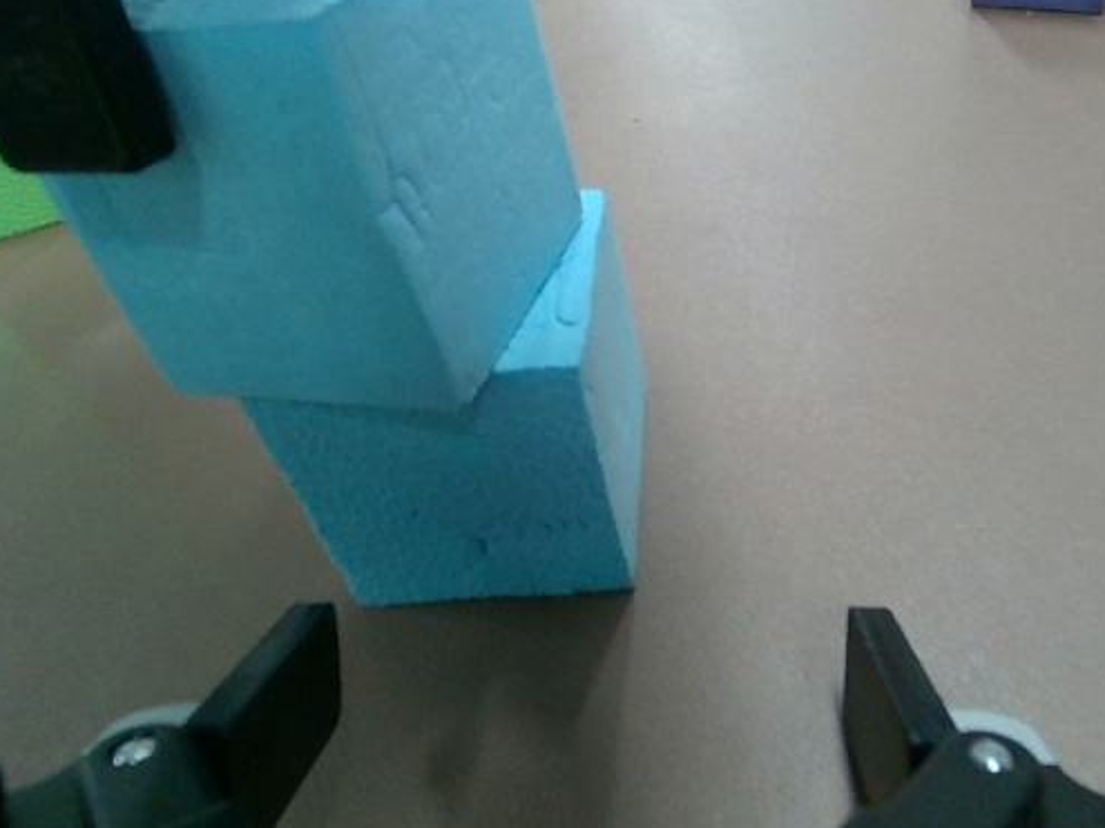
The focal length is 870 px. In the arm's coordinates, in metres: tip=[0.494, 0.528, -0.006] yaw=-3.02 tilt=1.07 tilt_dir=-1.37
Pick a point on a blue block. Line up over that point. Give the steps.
Blue block: pixel (351, 230)
Where the gripper would land: (606, 646)
Gap right in the picture ≈ -0.018 m
Gap up in the picture ≈ 0.004 m
Picture right, in the arm's axes = (cos(yaw), sin(yaw)) = (cos(-3.02), sin(-3.02)) = (-0.993, -0.121)
Picture up, in the arm's axes = (-sin(yaw), cos(yaw)) = (0.121, -0.993)
Move = gap right × picture right + gap up × picture up = -0.018 × (-0.993, -0.121) + 0.004 × (0.121, -0.993) = (0.018, -0.002) m
Goal = tip + move = (0.494, 0.528) + (0.018, -0.002) = (0.512, 0.526) m
Length of the move = √(0.018² + (-0.002)²) = 0.018 m
Lined up before moving (within 0.02 m)? 0.018 < 0.02, so yes
